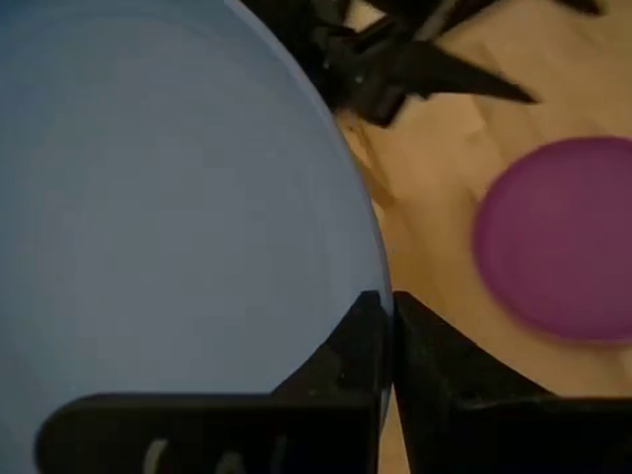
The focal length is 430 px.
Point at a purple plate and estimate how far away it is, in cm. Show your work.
Position in the image: (597, 232)
Opposite edges: (597, 137), (597, 340)
Span in the image = 340 − 137 = 203 px
True span ≈ 19.0 cm
Depth = focal length × true span ÷ span in the image = 430 × 19.0 ÷ 203 = 40.2 cm
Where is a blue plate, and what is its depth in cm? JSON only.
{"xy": [156, 248], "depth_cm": 14.2}
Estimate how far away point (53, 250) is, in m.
0.152
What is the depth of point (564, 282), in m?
0.391
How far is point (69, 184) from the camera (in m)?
0.145
